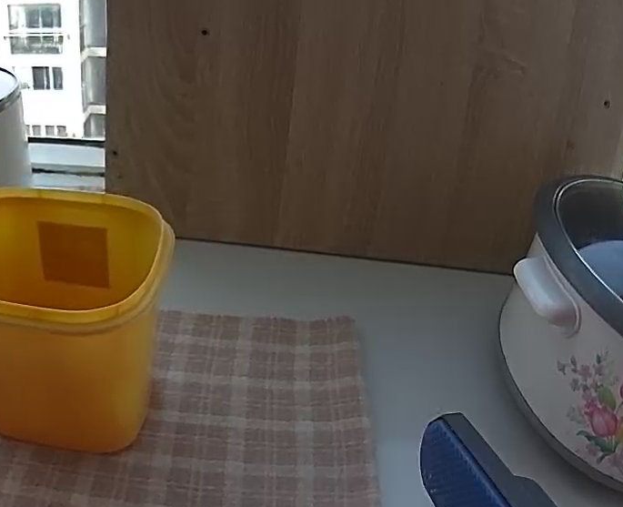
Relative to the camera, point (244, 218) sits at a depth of 55 centimeters.
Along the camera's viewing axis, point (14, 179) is 47 centimeters out.
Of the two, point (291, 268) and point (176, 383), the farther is point (291, 268).
